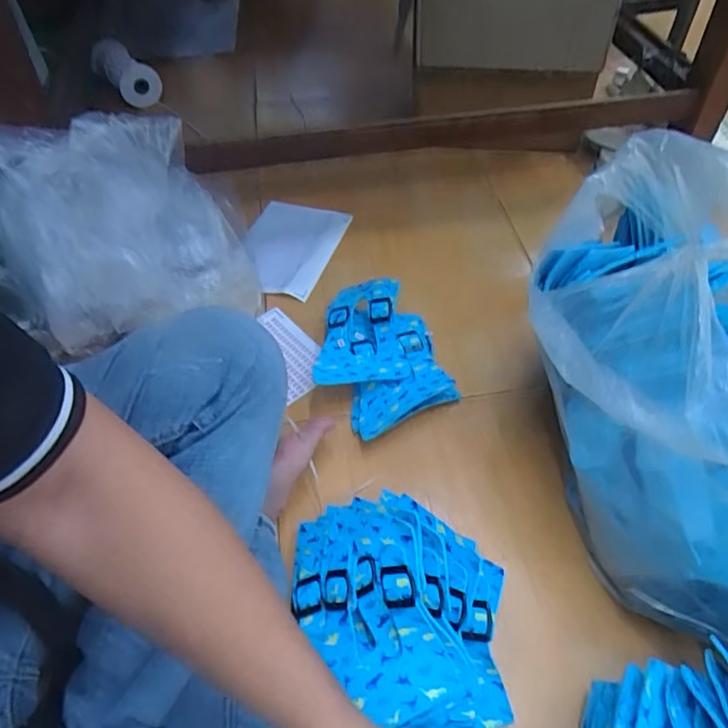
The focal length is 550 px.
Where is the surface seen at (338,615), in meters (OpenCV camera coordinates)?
(-0.022, 0.214, 0.468)

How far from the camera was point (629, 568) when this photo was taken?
0.464m

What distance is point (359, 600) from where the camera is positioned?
459 millimetres

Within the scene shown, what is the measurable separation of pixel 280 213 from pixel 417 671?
0.724m

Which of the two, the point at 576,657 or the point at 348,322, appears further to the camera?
the point at 348,322

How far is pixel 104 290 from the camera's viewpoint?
650mm

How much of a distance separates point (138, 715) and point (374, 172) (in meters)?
0.850

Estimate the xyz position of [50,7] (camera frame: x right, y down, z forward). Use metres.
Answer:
(-0.619, -0.703, 1.103)

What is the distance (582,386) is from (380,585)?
0.752 feet

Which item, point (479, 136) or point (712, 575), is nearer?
point (712, 575)

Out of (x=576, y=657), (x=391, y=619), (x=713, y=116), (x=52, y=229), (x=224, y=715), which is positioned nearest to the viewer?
(x=224, y=715)

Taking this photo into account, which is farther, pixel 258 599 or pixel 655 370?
pixel 655 370

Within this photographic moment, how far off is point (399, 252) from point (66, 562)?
678 mm

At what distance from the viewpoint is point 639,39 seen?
889mm

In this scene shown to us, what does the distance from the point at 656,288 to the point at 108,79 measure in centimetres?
123.2

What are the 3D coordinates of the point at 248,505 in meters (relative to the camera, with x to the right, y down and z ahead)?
(-0.098, 0.120, 0.469)

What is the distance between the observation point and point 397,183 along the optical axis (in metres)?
0.994

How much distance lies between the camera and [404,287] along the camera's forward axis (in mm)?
878

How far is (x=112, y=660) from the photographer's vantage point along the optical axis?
41.8cm

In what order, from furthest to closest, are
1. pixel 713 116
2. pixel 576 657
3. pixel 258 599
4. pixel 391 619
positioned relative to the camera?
pixel 713 116
pixel 576 657
pixel 391 619
pixel 258 599

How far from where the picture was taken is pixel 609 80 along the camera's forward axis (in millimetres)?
1066

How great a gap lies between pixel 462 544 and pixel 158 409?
0.937ft

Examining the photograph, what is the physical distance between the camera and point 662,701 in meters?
0.387
